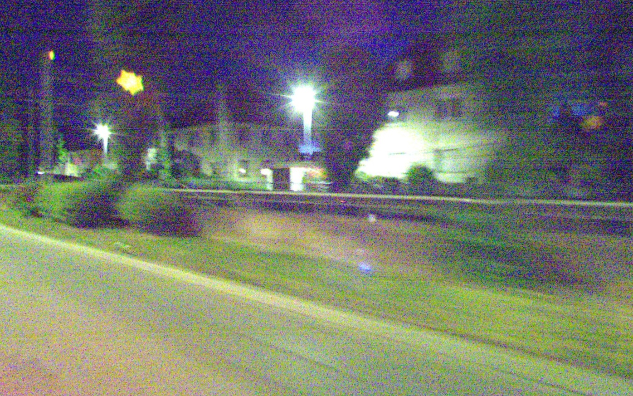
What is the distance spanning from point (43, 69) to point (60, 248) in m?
11.1

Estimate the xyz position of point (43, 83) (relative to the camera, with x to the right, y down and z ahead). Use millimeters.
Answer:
(-10443, -4279, 17357)

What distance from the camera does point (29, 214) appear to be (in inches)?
591

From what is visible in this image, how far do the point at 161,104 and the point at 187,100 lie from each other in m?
10.9

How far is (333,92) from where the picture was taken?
17.4 metres

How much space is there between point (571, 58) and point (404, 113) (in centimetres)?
2289

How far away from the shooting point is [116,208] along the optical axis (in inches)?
463

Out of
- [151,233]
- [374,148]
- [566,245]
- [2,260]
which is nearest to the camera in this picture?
[566,245]

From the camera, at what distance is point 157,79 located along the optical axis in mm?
11973

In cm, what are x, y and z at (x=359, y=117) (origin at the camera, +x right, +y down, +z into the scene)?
(166, -303, 1718)

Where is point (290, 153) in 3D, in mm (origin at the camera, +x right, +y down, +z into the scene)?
(-2482, -4227, 44016)

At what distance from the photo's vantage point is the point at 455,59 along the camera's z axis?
529 cm

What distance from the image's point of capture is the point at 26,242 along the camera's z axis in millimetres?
10472

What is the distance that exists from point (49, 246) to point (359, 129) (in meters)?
10.9

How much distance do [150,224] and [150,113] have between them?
3476mm

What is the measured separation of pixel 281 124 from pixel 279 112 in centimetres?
176

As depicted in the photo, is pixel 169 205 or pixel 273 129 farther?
pixel 273 129

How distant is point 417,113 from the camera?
87.7 ft

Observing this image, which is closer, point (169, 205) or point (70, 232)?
point (169, 205)

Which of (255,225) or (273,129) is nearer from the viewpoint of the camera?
(255,225)

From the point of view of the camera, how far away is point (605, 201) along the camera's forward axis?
4561 millimetres

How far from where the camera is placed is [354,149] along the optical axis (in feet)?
57.3

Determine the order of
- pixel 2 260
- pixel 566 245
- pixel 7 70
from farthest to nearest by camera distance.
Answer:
pixel 7 70 > pixel 2 260 > pixel 566 245
